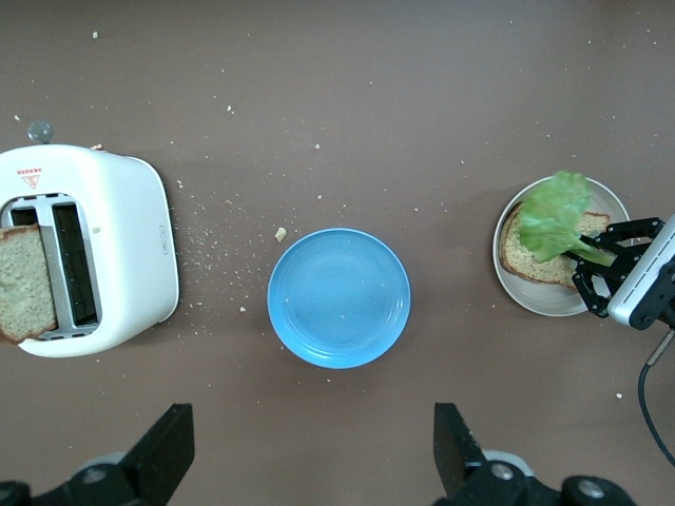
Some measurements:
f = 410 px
1. Which of these is closer to the viewer: the spot at pixel column 400, row 113 or the spot at pixel column 438, row 460? Answer in JSON.
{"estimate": "spot at pixel column 438, row 460"}
2. Could you estimate how far the blue plate located at column 338, row 298 is from the camera (millimetres)? A rough figure will do. Answer in JSON.
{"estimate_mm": 585}
3. The spot at pixel column 293, row 291 — depth (millimetres)? A rough figure will do. Answer in JSON.
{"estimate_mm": 581}
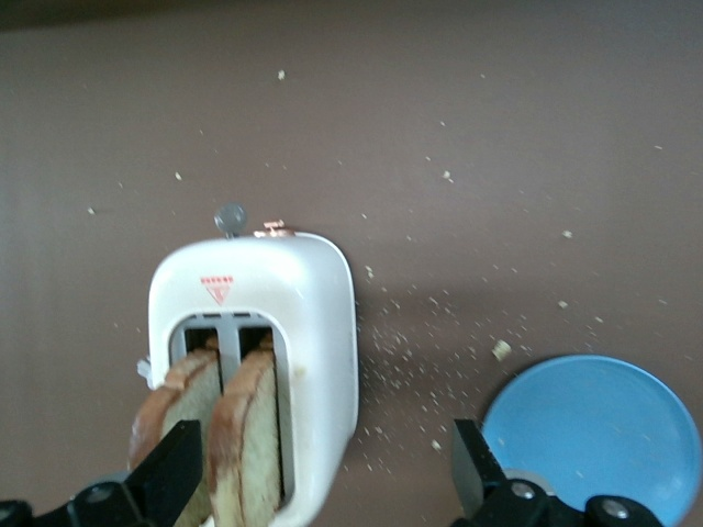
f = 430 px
4. Which of these is closer to the viewer: the white toaster located at column 313, row 320 or the spot at pixel column 253, row 396? Answer in JSON.
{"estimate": "spot at pixel column 253, row 396"}
5. Could you estimate how far the spot at pixel column 202, row 148 is from the camera (millimetres)? A rough figure will do. Answer in JSON.
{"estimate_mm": 460}
6. The spot at pixel column 629, row 27 — depth (millimetres)? A rough figure will do. Answer in JSON.
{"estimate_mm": 393}
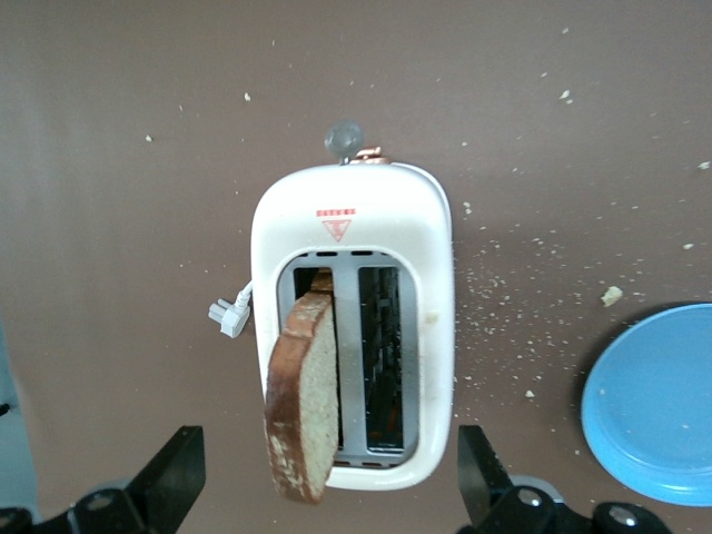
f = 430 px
7. Which of these is closer to the viewer: the blue plate located at column 656, row 402 or the white toaster located at column 347, row 205? Answer in JSON.
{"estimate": "white toaster"}
8. Could you estimate how far the spot at pixel column 374, row 101 is from the camera (millimetres)? A rough figure will do. Answer in JSON.
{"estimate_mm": 396}
9. The spot at pixel column 439, row 253 — depth (millimetres)? A rough figure will do. Answer in JSON.
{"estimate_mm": 257}
